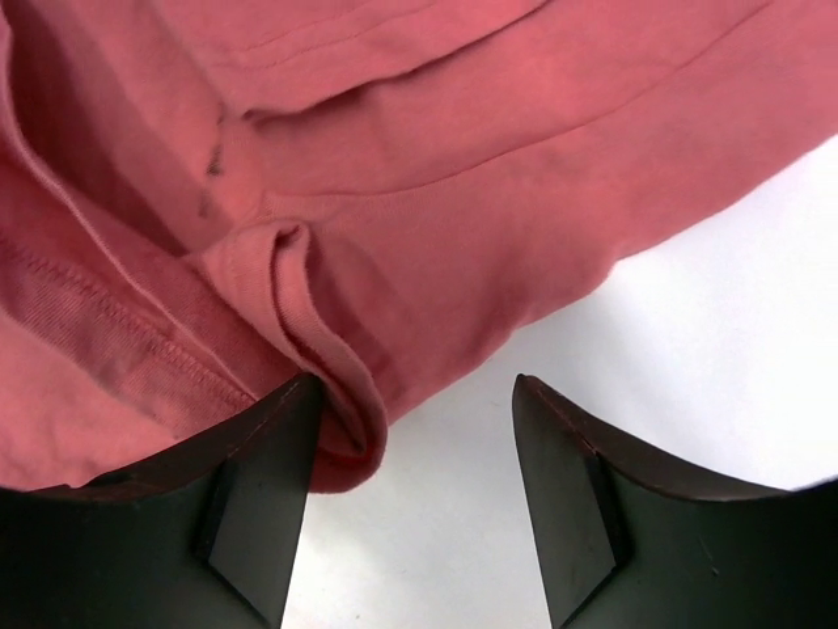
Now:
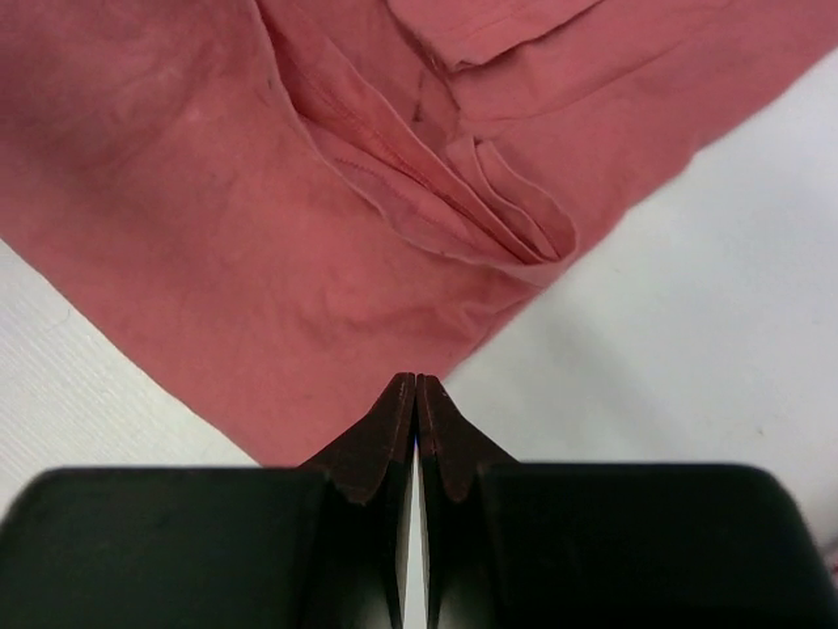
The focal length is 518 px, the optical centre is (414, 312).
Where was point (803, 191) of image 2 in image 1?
[747, 327]
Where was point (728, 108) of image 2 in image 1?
[668, 210]
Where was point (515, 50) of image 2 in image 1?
[360, 91]
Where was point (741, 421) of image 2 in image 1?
hidden
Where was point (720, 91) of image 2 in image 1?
[661, 185]
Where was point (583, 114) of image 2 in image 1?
[462, 196]
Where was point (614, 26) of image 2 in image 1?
[521, 71]
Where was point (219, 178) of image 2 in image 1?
out of view
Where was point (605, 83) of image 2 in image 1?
[499, 153]
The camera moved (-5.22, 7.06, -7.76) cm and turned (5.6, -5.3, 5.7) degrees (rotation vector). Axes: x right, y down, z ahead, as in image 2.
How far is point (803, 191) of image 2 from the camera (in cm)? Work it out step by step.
Match in image 1: (747, 327)
Lens distortion: small
Corrected for the turn = (747, 327) rotated by (-5.6, 5.3, -5.7) degrees = (823, 342)
Disparity in y = 342 − 191 = 151 px
Pixels from centre = 342 − 312 = 30 px
Depth = (focal length × move down − pixels from centre × move ahead) ÷ disparity = (518 × 7.06 − 30 × (-7.76)) ÷ 151 = (3657.08 − (-232.8)) ÷ 151 = 3889.88 ÷ 151 = 25.8 cm
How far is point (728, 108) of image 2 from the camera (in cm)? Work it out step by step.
Match in image 1: (668, 210)
Lens distortion: small
Corrected for the turn = (668, 210) rotated by (-5.6, 5.3, -5.7) degrees = (716, 230)
Disparity in y = 230 − 108 = 122 px
Pixels from centre = 230 − 312 = -82 px
Depth = (focal length × move down − pixels from centre × move ahead) ÷ disparity = (518 × 7.06 − (-82) × (-7.76)) ÷ 122 = (3657.08 − 636.32) ÷ 122 = 3020.76 ÷ 122 = 24.8 cm
